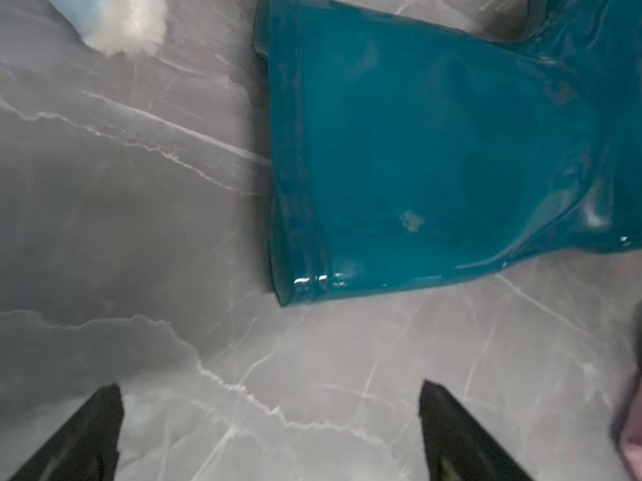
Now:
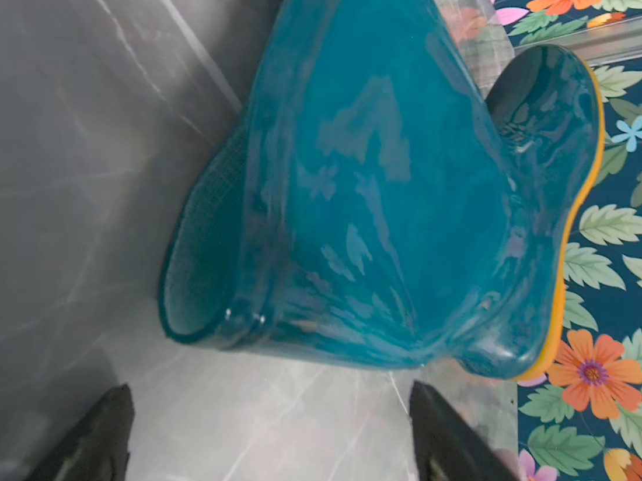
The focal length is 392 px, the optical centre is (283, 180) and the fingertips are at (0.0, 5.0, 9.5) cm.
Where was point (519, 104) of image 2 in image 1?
out of view
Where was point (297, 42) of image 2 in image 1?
[286, 117]
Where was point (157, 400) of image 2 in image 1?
[299, 346]
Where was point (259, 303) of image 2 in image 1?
[313, 273]
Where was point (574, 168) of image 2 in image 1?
[638, 12]
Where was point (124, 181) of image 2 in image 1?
[233, 241]
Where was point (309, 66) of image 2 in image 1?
[299, 125]
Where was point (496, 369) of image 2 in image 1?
[626, 239]
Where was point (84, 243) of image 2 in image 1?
[226, 278]
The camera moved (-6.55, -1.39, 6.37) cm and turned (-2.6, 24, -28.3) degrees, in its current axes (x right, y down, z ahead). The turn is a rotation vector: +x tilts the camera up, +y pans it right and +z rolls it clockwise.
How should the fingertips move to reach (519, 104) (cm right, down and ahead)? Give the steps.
Match in image 1: out of view, so can't triangulate
Depth by eye ≈ 27.2 cm
Right of the camera ≈ 16.5 cm
Down from the camera ≈ -5.0 cm
Offset = (right, down, depth) − fingertips = (16.5, -5.0, 27.2) − (0.0, 5.0, 9.5) = (16.5, -10.0, 17.7) cm
Would closing now pinch that exact spot? no
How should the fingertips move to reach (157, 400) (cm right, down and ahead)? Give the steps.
Match in image 1: (299, 346)
Lens distortion: small
Without the rotation = (299, 346) rotated by (2.6, -24, 28.3) degrees = (47, 288)
Shift in y = 288 − 400 = -112 px
Pixels from centre = 288 − 180 = 108 px
Depth = (focal length × move down − pixels from centre × move ahead) ÷ shift = (392 × (-1.39) − 108 × 6.37) ÷ (-112) = (-544.88 − 687.96) ÷ (-112) = -1232.84 ÷ (-112) = 11.0 cm
Right of the camera ≈ -3.5 cm
Down from the camera ≈ 5.8 cm
Offset = (right, down, depth) − fingertips = (-3.5, 5.8, 11.0) − (0.0, 5.0, 9.5) = (-3.5, 0.8, 1.5) cm
Would closing now pinch that exact spot? maybe
